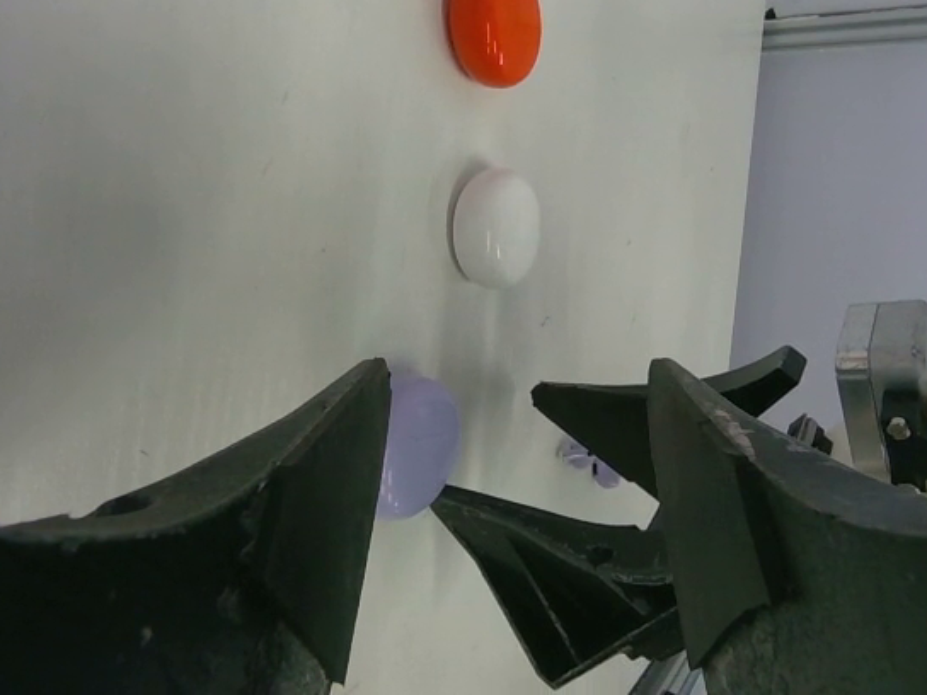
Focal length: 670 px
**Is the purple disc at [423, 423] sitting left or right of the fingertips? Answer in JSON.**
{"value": "left"}

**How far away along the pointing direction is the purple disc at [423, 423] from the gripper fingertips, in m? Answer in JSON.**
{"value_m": 0.028}

